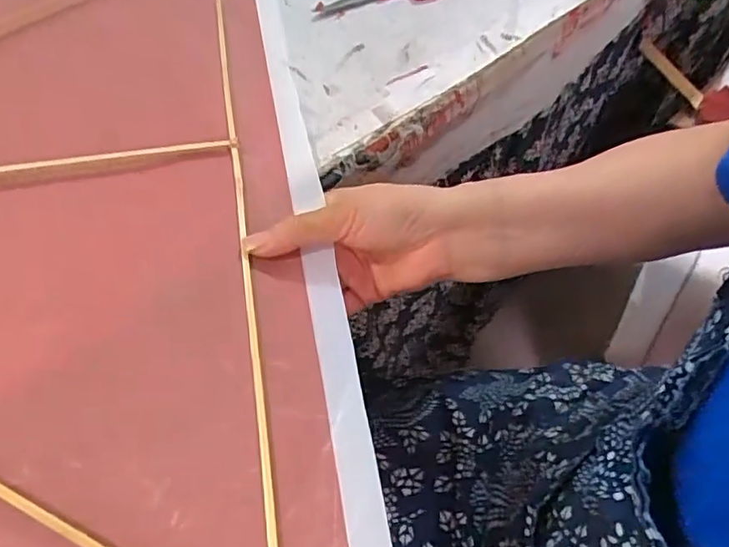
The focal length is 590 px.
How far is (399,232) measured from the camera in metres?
0.337

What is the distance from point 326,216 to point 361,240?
0.024 meters

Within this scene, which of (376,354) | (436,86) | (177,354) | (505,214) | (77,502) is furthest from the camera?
(376,354)

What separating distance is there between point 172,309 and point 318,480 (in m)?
0.128

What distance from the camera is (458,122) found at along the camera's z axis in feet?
1.591

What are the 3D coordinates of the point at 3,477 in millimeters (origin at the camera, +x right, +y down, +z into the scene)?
(-165, 94, 269)

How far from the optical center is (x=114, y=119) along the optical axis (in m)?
0.494

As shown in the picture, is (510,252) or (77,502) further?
(510,252)

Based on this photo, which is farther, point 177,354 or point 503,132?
point 503,132

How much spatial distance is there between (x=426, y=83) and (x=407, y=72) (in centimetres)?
2.0

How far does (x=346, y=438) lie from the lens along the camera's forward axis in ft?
0.946

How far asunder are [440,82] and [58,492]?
373 mm

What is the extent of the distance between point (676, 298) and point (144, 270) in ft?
1.818

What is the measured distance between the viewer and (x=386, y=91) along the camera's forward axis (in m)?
0.453

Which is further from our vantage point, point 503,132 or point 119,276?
point 503,132

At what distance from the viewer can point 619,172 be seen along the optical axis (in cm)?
37.7

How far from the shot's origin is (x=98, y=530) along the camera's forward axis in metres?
0.257

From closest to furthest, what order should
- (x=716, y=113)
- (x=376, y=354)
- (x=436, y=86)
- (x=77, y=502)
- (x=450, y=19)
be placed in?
(x=77, y=502) → (x=436, y=86) → (x=450, y=19) → (x=376, y=354) → (x=716, y=113)

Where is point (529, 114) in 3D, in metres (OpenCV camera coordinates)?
(0.161, -0.153, 0.581)

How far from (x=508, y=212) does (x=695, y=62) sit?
1.032 metres

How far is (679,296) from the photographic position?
0.629 meters

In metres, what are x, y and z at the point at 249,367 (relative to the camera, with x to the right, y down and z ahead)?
(-0.060, 0.050, 0.306)

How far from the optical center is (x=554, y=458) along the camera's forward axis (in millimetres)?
422
